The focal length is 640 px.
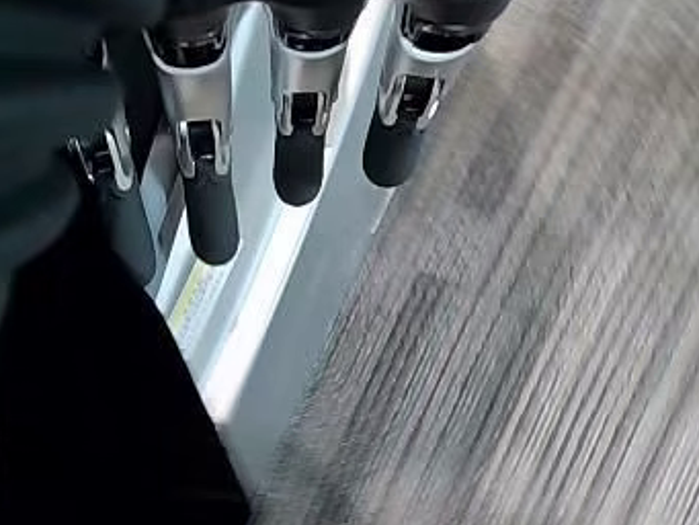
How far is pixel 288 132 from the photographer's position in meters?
0.157

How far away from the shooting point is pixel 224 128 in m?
0.178

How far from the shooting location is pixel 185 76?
15.9 centimetres

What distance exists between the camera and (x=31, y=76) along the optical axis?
5.0cm

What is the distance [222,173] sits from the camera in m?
0.192

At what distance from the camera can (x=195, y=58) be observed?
149mm

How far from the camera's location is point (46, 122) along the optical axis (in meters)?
0.054

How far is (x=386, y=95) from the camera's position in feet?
0.479

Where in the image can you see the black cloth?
[91, 419]

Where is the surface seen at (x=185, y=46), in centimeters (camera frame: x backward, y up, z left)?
(-12.9, 4.2, 3.2)

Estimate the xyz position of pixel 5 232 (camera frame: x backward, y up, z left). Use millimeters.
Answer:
(-56, 3, 31)
